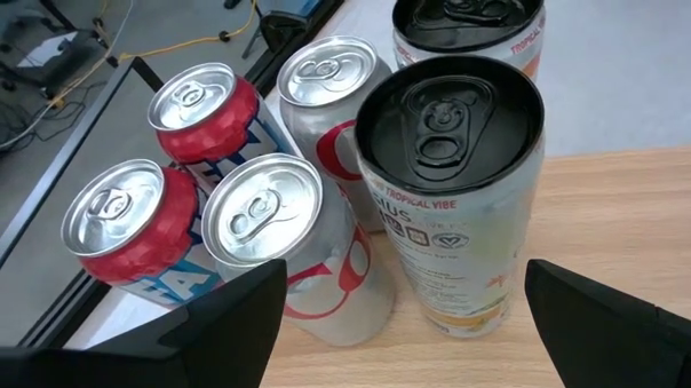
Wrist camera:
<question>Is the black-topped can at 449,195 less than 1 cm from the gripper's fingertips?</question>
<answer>No.</answer>
